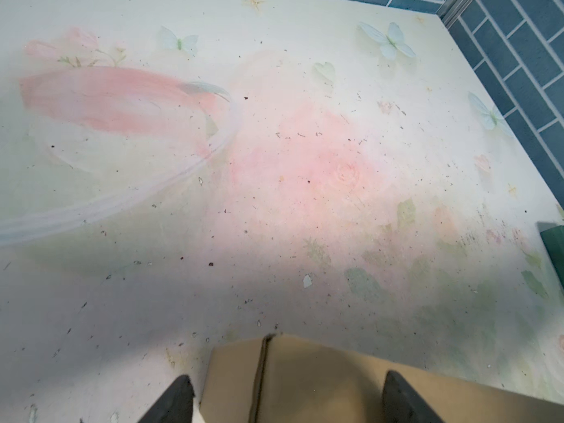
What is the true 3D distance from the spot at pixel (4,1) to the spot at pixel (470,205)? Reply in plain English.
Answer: Around 58.9 centimeters, point to point.
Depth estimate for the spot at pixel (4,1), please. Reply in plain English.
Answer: 27.6 centimeters.
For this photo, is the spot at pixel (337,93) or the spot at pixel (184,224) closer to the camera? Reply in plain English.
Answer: The spot at pixel (184,224) is closest.
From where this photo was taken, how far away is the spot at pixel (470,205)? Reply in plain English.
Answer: Around 40.6 centimeters.
